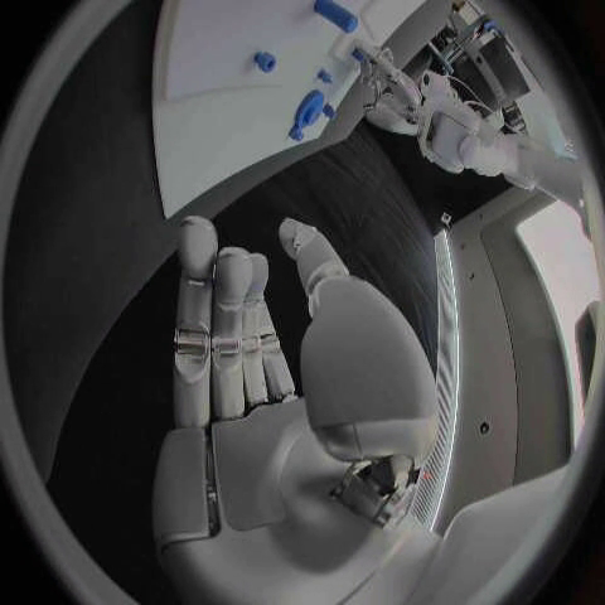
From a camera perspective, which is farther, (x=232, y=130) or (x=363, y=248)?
(x=363, y=248)

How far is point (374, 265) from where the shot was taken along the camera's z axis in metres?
1.10

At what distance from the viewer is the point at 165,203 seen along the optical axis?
0.13 metres

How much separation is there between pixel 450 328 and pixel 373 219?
1203 millimetres

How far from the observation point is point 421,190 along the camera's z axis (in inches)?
85.68

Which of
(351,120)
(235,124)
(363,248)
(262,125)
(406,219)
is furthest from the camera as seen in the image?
(406,219)

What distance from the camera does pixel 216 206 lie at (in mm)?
238

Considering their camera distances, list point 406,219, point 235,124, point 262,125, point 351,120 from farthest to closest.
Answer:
1. point 406,219
2. point 351,120
3. point 262,125
4. point 235,124

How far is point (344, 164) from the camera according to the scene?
1299 mm

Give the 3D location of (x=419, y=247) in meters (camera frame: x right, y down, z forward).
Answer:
(1.435, -0.519, 1.674)

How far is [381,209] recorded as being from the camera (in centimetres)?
139.2

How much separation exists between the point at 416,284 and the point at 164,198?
176.7 centimetres

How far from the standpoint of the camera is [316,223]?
0.93 meters

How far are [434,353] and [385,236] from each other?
0.95 metres

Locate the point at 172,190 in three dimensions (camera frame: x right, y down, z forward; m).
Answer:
(-0.126, -0.090, 0.129)

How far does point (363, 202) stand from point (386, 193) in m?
0.61

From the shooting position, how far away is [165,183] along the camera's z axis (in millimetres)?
116

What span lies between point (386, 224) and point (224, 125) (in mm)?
1568

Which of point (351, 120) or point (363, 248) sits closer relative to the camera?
point (351, 120)

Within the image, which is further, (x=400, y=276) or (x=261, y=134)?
(x=400, y=276)

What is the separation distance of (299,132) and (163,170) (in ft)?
0.73

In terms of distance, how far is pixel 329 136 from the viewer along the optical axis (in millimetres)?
431

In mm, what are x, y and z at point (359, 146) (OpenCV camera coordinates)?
(746, -1493, 1639)
